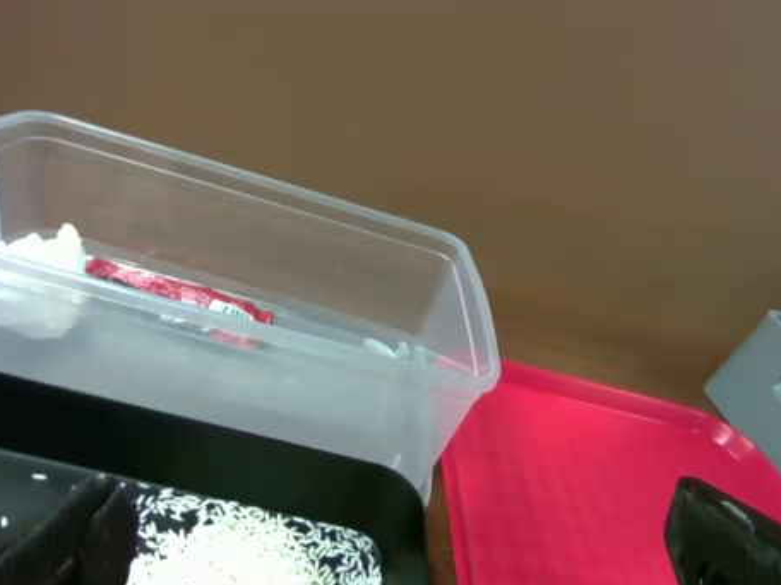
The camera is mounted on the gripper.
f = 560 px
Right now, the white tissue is 22.4cm from the gripper tips.
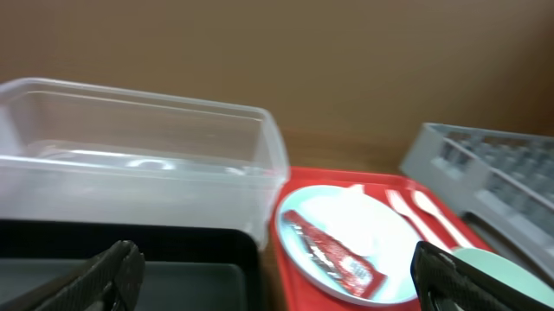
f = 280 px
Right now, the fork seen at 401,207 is 39.1cm from the gripper tips.
